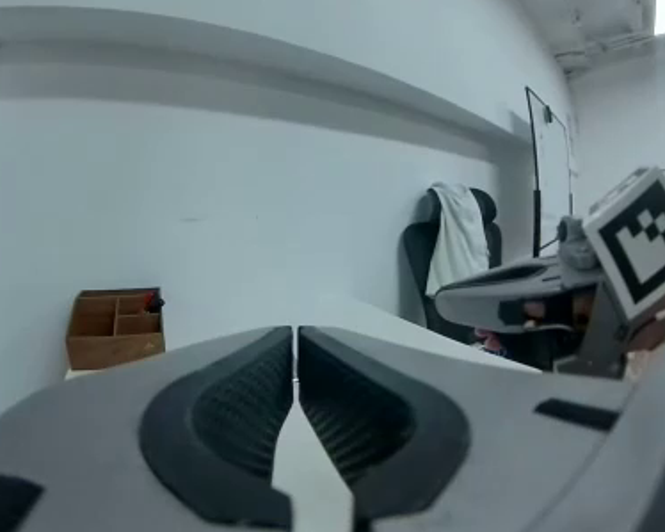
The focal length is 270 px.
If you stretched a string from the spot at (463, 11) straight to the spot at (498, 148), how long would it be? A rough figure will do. 38 inches
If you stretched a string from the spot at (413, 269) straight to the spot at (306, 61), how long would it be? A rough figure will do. 34 inches
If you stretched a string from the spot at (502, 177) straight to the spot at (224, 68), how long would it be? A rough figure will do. 75 inches
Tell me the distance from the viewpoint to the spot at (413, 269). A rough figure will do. 44 inches
